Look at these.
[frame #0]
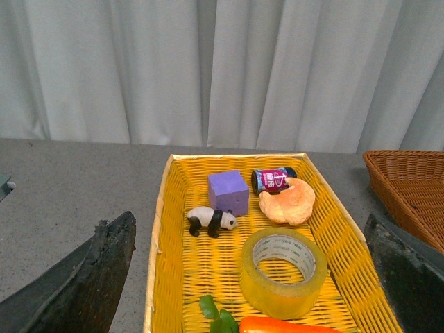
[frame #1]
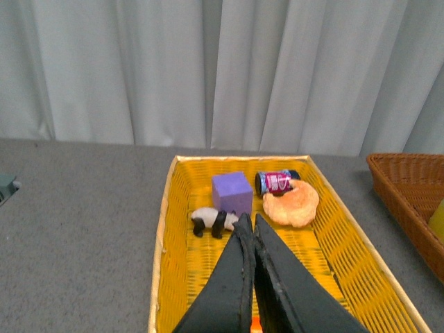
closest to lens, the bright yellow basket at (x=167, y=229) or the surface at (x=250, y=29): The bright yellow basket at (x=167, y=229).
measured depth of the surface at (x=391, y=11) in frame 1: 0.545 m.
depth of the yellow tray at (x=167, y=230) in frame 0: 0.402 m.
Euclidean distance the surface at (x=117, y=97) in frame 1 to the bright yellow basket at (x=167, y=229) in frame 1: 0.394 m.
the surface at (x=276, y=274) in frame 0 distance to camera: 0.399 m.
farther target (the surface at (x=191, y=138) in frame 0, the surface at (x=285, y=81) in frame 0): The surface at (x=191, y=138) in frame 0.
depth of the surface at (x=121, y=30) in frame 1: 0.580 m.
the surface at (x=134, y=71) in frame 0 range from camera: 0.617 m.
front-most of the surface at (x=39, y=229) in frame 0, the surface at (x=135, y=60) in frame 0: The surface at (x=39, y=229) in frame 0.
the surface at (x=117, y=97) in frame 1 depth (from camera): 0.639 m.
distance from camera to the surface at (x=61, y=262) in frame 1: 0.404 m.
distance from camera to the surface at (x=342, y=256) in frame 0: 0.398 m.
